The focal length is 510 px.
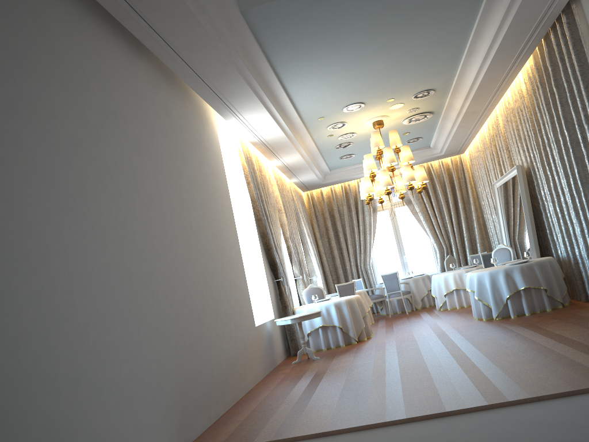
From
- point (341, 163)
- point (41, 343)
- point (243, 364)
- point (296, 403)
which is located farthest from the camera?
point (341, 163)

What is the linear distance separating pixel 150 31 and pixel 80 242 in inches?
98.6

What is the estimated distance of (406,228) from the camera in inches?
867

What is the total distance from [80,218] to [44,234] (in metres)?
0.48

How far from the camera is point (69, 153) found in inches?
155

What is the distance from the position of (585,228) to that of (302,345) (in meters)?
5.14

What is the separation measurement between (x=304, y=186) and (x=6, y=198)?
1203 cm

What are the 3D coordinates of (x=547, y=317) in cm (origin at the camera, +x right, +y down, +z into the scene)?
(382, 146, 770)

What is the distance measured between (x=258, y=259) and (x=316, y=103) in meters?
3.02

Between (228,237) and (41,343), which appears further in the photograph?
(228,237)

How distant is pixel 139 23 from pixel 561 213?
7323 millimetres

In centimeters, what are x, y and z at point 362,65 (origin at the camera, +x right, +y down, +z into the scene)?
(104, -238, 782)

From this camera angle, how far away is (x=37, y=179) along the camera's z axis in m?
3.47

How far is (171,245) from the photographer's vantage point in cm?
545

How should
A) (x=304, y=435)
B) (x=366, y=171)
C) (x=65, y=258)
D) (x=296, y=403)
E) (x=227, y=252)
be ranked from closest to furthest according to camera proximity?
(x=65, y=258), (x=304, y=435), (x=296, y=403), (x=227, y=252), (x=366, y=171)

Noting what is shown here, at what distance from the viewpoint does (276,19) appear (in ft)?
19.6

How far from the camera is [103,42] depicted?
16.3 feet

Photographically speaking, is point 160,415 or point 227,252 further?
point 227,252

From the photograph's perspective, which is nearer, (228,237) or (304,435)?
(304,435)

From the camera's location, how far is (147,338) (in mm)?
4479

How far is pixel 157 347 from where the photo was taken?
15.2 ft

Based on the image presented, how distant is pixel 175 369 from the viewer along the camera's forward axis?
16.0 ft

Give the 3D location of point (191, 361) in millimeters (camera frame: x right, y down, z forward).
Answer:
(-1068, 1454, 5274)
